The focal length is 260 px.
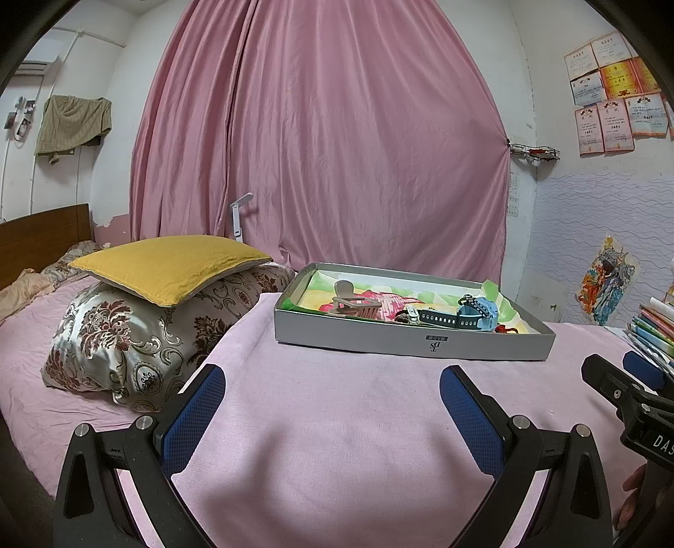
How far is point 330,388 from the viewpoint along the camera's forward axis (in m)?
0.204

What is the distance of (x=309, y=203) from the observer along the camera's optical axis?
1330 millimetres

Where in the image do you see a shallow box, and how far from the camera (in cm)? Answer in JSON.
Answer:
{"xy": [415, 344], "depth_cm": 24.6}

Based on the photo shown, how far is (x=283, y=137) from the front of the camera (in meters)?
1.206

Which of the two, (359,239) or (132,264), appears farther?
(359,239)

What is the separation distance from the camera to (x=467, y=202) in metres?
1.211

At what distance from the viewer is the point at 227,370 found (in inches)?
8.16

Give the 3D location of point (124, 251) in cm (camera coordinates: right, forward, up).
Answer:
(-51.0, 47.5, 10.4)

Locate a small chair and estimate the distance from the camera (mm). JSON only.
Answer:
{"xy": [352, 304], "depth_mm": 271}

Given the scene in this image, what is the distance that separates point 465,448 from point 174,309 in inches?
22.80

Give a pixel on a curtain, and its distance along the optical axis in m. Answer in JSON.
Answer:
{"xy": [320, 139], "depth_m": 1.203}

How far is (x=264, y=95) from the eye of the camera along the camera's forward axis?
1.143m

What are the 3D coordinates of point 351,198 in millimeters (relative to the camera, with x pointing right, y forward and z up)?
(95, 1291, 498)

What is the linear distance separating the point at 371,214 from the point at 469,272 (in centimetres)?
65.1

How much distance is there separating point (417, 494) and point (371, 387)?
105 millimetres

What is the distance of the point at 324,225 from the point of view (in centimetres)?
136.7

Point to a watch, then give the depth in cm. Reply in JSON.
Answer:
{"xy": [472, 318], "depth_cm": 28.9}

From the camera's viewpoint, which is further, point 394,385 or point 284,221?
point 284,221

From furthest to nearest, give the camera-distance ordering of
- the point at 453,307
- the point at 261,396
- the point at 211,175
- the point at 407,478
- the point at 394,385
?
the point at 211,175, the point at 453,307, the point at 394,385, the point at 261,396, the point at 407,478

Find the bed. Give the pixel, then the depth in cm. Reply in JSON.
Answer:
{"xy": [337, 422], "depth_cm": 16.8}

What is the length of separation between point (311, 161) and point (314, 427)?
4.437 feet

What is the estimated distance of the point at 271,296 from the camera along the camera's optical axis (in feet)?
1.231
